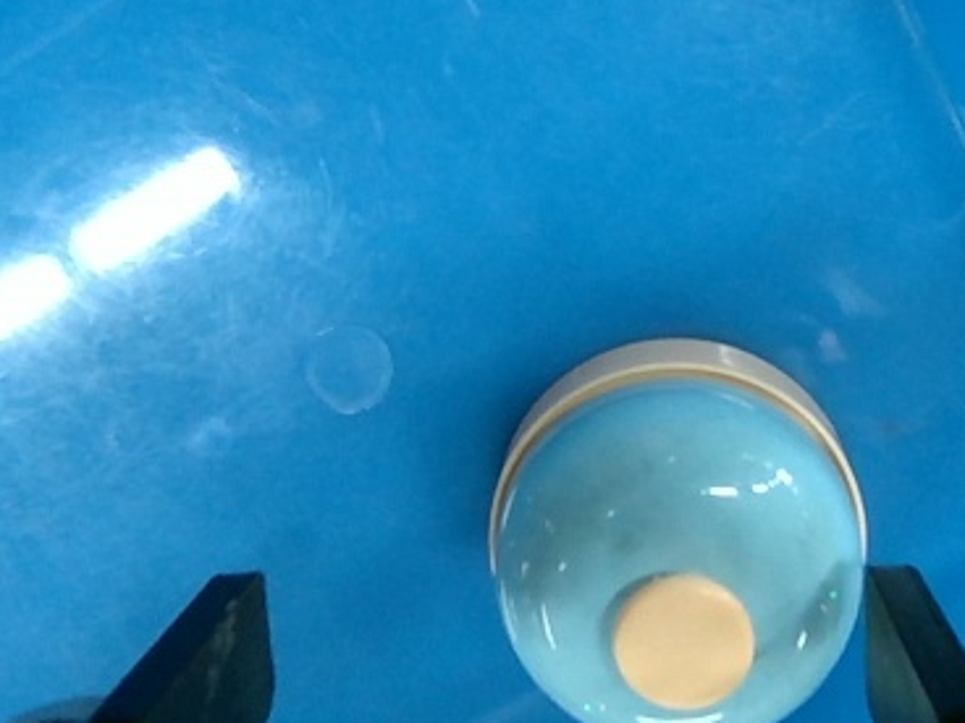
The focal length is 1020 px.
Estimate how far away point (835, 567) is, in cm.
15.3
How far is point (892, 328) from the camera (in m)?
0.178
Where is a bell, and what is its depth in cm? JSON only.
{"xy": [680, 540], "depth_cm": 14.7}
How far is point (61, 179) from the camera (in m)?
0.176
